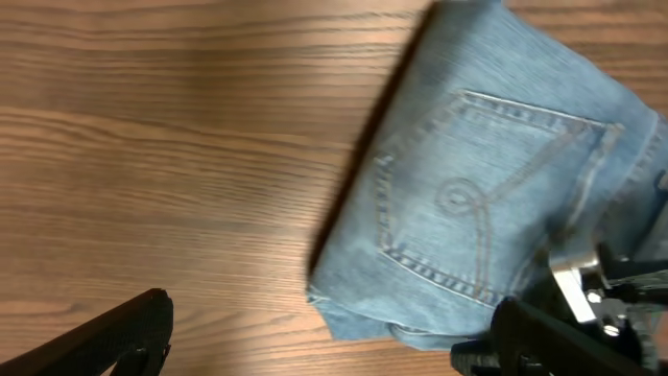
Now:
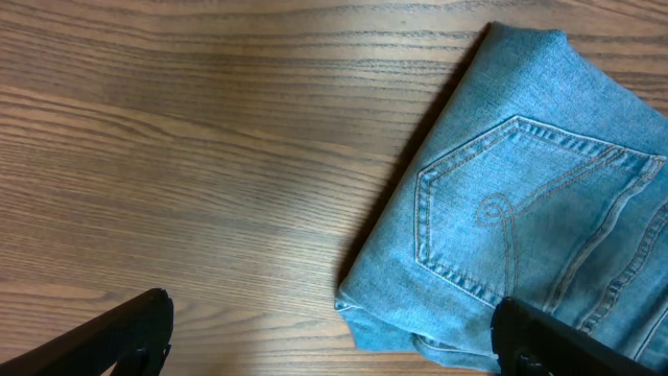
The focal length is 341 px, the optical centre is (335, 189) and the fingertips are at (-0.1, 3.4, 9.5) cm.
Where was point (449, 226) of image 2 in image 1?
[408, 213]
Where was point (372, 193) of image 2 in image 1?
[333, 183]
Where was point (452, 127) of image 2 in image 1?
[402, 109]
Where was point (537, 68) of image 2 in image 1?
[476, 38]
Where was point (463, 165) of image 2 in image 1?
[416, 147]
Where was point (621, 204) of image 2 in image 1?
[587, 179]
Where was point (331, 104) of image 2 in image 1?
[281, 95]
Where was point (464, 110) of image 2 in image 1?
[413, 89]
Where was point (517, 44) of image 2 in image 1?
[457, 17]
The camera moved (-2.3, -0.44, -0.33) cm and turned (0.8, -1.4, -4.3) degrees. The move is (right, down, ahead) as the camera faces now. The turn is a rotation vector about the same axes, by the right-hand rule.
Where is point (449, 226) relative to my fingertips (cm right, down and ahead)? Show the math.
In image 1: (408, 213)
Lens distortion: small
Corrected for the turn = (408, 213) rotated by (-0.8, 1.4, 4.3) degrees = (415, 224)
Shift in x = 415 − 449 = -34 px
Pixels from centre = 415 − 335 = 80 px
Depth = (focal length × move right − pixels from centre × move ahead) ÷ shift = (341 × (-2.3) − 80 × (-0.33)) ÷ (-34) = (-784.3 − (-26.4)) ÷ (-34) = -757.9 ÷ (-34) = 22.3 cm
Right of the camera = (x − centre x) × depth ÷ focal length = (449 − 335) × 22.3 ÷ 341 = 7.5 cm
Down from the camera = (y − centre y) × depth ÷ focal length = (226 − 189) × 22.3 ÷ 341 = 2.4 cm
From the fingertips = (right, down, depth) − fingertips = (7.5, 2.4, 22.3) − (-0.1, 3.4, 9.5) = (7.6, -1.0, 12.8) cm
If I closed now, would that point be between the fingertips? no
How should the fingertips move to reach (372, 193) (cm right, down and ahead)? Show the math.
In image 1: (333, 183)
Lens distortion: small
Corrected for the turn = (333, 183) rotated by (-0.8, 1.4, 4.3) degrees = (342, 188)
Shift in x = 342 − 372 = -30 px
Pixels from centre = 342 − 335 = 7 px
Depth = (focal length × move right − pixels from centre × move ahead) ÷ shift = (341 × (-2.3) − 7 × (-0.33)) ÷ (-30) = (-784.3 − (-2.31)) ÷ (-30) = -781.99 ÷ (-30) = 26.1 cm
Right of the camera = (x − centre x) × depth ÷ focal length = (372 − 335) × 26.1 ÷ 341 = 2.8 cm
Down from the camera = (y − centre y) × depth ÷ focal length = (193 − 189) × 26.1 ÷ 341 = 0.3 cm
From the fingertips = (right, down, depth) − fingertips = (2.8, 0.3, 26.1) − (-0.1, 3.4, 9.5) = (2.9, -3.1, 16.6) cm
If I closed now, would that point be between the fingertips? no
